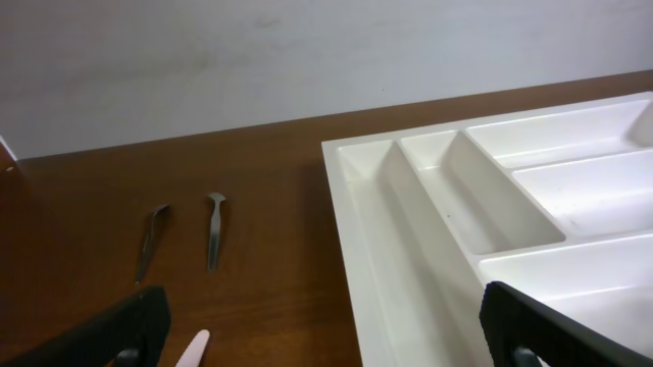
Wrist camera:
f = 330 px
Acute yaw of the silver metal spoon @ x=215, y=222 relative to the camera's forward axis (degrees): 11°
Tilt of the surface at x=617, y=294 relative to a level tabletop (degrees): 3°
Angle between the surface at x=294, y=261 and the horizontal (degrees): 0°
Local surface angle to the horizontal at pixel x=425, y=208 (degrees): 83°
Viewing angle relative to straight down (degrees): 55°
